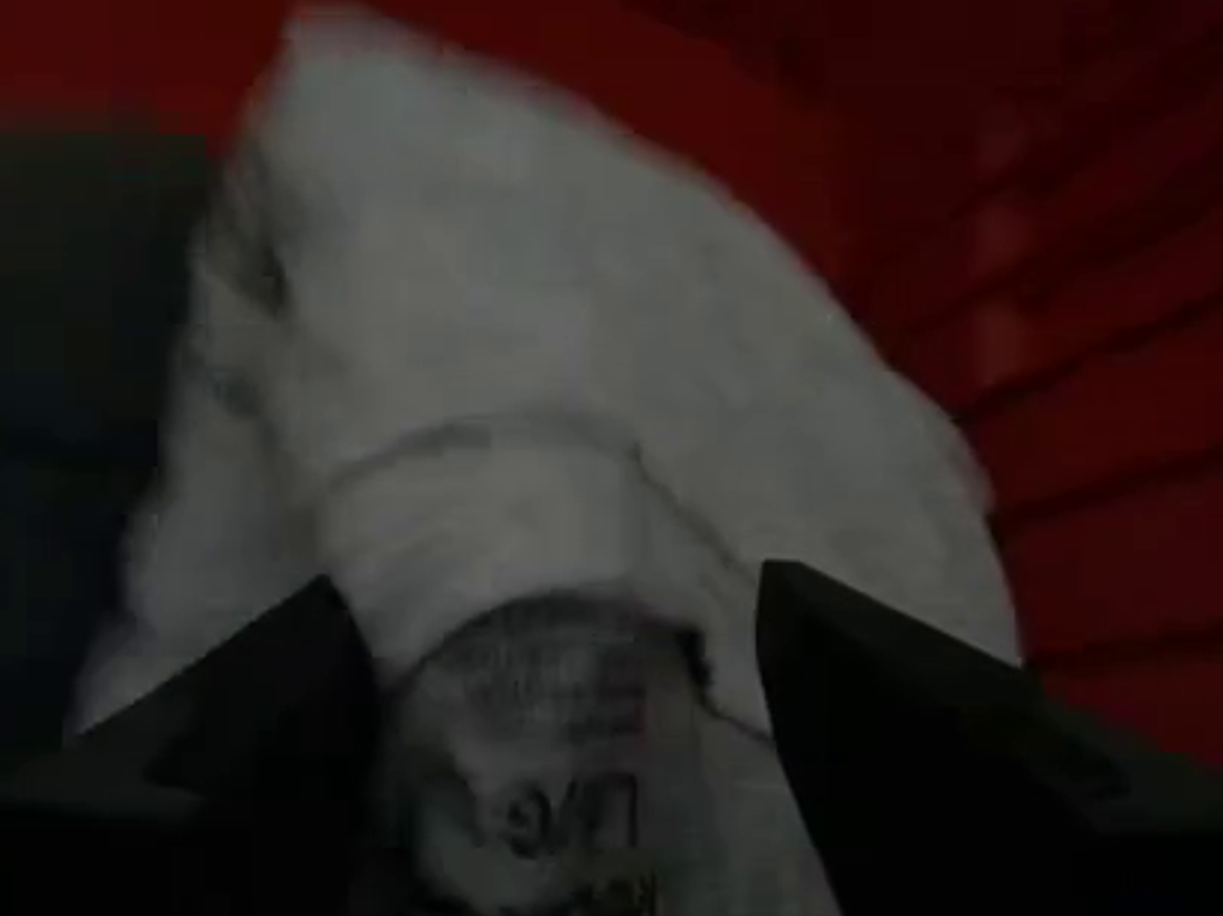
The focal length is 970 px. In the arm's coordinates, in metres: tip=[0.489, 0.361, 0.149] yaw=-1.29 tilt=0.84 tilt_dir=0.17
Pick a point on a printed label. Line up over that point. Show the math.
Printed label: pixel (537, 730)
Spot straight below the gripper: (586, 609)
Gap right in the picture ≈ -0.008 m
Gap up in the picture ≈ -0.017 m
Picture right, in the arm's axes = (cos(yaw), sin(yaw)) = (cos(-1.29), sin(-1.29)) = (0.277, -0.961)
Picture up, in the arm's axes = (-sin(yaw), cos(yaw)) = (0.961, 0.277)
Move = gap right × picture right + gap up × picture up = -0.008 × (0.277, -0.961) + (-0.017) × (0.961, 0.277) = (-0.019, 0.003) m
Goal = tip + move = (0.489, 0.361) + (-0.019, 0.003) = (0.470, 0.364) m
Distance to move = √((-0.019)² + 0.003²) = 0.019 m
Already lined up (within 0.02 m)? 0.019 < 0.02, so yes
